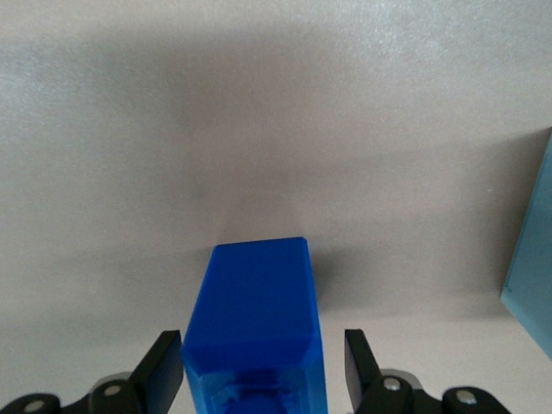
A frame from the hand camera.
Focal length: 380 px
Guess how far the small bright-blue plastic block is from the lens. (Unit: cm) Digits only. 12.8
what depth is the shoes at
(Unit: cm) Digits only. Shoes not found
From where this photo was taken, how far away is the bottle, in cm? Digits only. No bottle visible
